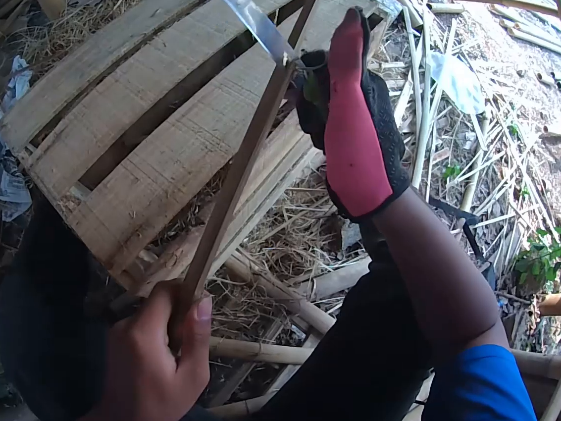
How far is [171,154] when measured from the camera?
30.9cm

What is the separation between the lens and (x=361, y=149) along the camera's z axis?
0.648ft

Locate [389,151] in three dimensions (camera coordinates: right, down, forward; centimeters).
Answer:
(7.9, -4.1, 20.5)

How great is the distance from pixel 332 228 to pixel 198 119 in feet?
1.736

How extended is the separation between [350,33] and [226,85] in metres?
0.215

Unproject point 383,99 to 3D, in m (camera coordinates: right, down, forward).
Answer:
(0.078, -0.079, 0.203)

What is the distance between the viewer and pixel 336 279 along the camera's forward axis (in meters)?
0.705

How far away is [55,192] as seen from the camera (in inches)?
10.97

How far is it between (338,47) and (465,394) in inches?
12.34

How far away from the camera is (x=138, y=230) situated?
0.278m

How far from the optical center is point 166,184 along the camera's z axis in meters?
0.297

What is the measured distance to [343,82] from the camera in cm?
17.9

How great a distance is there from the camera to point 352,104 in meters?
0.183

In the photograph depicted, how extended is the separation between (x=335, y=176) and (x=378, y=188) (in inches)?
1.36

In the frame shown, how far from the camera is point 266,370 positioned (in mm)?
663

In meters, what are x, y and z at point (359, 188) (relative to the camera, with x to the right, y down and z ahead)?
(0.057, -0.015, 0.214)

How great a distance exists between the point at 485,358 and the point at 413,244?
155 millimetres
